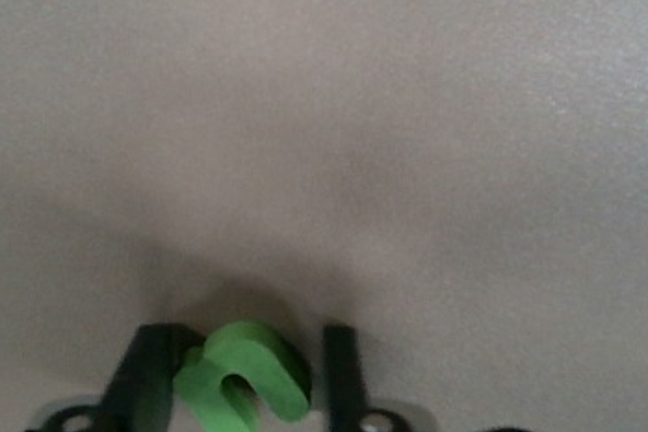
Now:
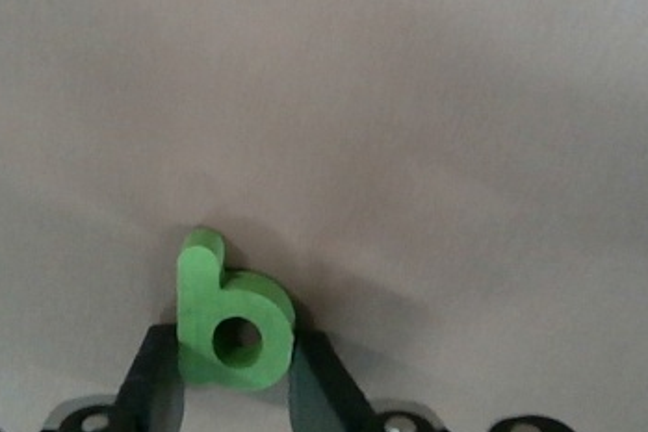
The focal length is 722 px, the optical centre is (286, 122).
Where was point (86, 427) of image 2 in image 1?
on the gripper
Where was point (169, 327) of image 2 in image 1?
on the gripper
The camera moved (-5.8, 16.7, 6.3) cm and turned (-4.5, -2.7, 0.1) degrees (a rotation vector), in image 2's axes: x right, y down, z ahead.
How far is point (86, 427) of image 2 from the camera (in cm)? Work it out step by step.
In image 1: it moves with the camera, so can't triangulate
Depth ~ 11.6 cm
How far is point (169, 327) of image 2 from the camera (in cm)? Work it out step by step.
In image 1: it moves with the camera, so can't triangulate
Depth ~ 15.6 cm
